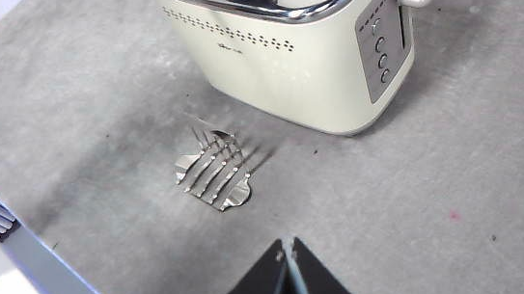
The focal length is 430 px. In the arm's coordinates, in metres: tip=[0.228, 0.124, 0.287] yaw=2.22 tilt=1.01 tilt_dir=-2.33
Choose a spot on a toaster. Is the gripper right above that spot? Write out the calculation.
Toaster: pixel (315, 51)
Spot straight below the gripper: below the picture
Gap right in the picture ≈ -0.009 m
Gap up in the picture ≈ 0.236 m
Picture right, in the arm's axes = (cos(yaw), sin(yaw)) = (cos(2.22), sin(2.22)) = (-0.605, 0.797)
Picture up, in the arm's axes = (-sin(yaw), cos(yaw)) = (-0.797, -0.605)
Move = gap right · picture right + gap up · picture up = -0.009 · (-0.605, 0.797) + 0.236 · (-0.797, -0.605) = (-0.183, -0.150) m
Goal = tip + move = (0.228, 0.124) + (-0.183, -0.150) = (0.045, -0.026) m
Length of the move = √((-0.183)² + (-0.150)²) = 0.237 m
Lined up (within 0.02 m)? 0.237 ≥ 0.02, so no
